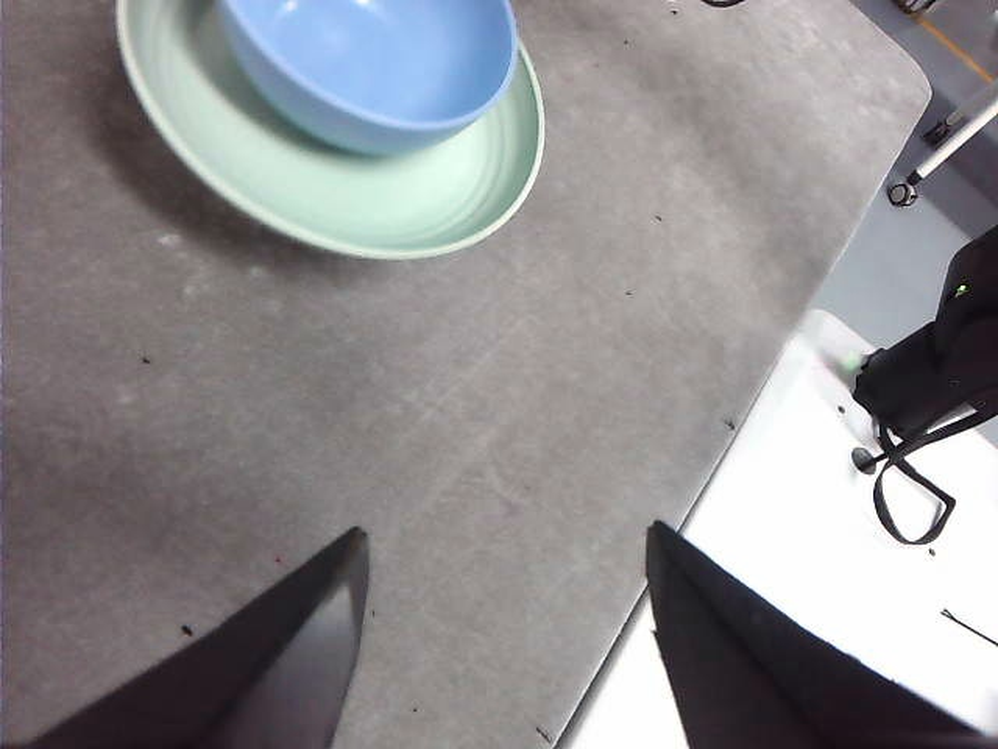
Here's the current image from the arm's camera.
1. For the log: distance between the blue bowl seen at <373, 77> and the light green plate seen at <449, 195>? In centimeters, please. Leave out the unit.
8
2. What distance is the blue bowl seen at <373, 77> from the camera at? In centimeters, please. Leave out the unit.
40
